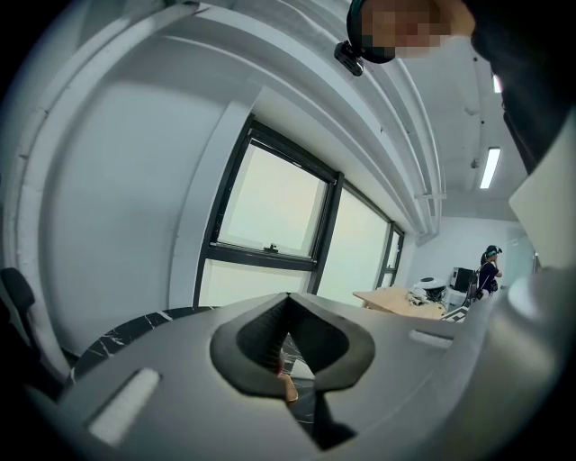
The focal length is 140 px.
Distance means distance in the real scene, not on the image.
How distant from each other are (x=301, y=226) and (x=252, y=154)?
0.68 meters

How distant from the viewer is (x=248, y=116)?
0.72m

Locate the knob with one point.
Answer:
[290, 391]

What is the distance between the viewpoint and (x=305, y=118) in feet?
2.23

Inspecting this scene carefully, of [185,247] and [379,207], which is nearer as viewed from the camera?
[185,247]

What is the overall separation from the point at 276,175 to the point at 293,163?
0.16m

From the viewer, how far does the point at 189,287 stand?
42.9cm

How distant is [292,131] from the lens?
0.83 m

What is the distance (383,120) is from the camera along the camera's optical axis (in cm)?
64.8

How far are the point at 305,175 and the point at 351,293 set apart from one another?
1626 millimetres

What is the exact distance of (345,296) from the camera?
5.136 ft

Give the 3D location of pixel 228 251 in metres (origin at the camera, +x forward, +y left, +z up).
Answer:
(0.783, 0.362, -0.149)

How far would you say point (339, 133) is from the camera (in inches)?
31.60

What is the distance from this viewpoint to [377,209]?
1708mm

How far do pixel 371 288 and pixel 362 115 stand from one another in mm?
2382

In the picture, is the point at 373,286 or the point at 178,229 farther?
the point at 373,286

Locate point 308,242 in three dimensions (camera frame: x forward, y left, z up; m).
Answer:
(1.183, -0.185, -0.135)
